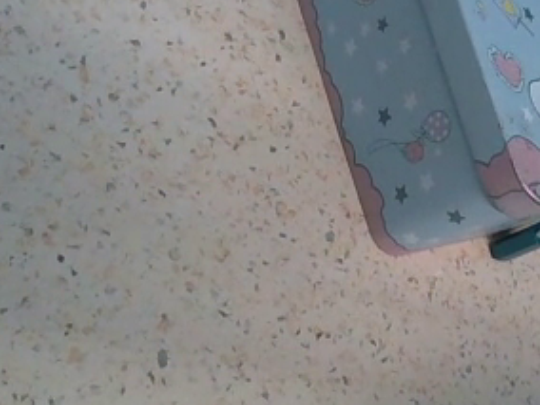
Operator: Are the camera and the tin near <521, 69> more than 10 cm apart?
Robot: yep
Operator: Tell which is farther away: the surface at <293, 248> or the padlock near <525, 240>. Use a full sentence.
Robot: Of the surface at <293, 248> and the padlock near <525, 240>, the one with the larger depth is the padlock near <525, 240>.
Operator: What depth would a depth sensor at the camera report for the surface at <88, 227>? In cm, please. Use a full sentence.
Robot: The depth at the surface at <88, 227> is 22.9 cm.
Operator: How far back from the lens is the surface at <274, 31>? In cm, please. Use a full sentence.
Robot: Relative to the camera, the surface at <274, 31> sits at a depth of 30.2 cm.
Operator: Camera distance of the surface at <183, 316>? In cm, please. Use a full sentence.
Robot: Along the camera's viewing axis, the surface at <183, 316> is 23.6 cm out.
